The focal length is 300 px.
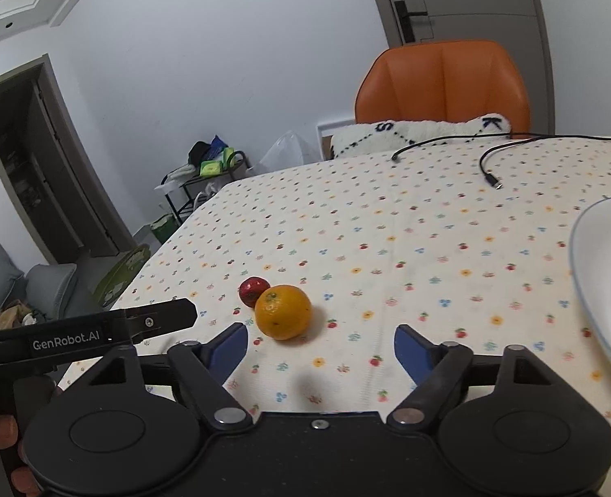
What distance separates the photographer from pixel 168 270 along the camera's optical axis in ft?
1.16

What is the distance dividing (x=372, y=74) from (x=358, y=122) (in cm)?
15.2

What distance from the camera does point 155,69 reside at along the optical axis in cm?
161.8

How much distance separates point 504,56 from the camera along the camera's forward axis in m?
0.50

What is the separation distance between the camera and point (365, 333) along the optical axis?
19.2cm

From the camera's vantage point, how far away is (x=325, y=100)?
1534 mm

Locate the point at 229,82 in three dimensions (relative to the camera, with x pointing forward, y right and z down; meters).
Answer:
(1.593, -0.465, -0.990)

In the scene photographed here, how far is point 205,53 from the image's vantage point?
4.904ft

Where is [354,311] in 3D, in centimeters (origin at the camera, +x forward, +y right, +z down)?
(21.1, 3.5, 4.4)

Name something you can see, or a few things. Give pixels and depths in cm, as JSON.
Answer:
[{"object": "white fleecy cushion", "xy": [417, 134], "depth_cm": 66.0}]

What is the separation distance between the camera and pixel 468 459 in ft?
0.13

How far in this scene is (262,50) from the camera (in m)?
1.43

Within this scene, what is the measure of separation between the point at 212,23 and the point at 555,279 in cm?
194.2

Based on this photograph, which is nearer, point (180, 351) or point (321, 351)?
point (180, 351)

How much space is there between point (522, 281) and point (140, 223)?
9.584 feet

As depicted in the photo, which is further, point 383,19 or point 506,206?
point 383,19

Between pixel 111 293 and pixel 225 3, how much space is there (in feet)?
6.99

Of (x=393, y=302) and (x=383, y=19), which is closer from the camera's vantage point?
(x=393, y=302)
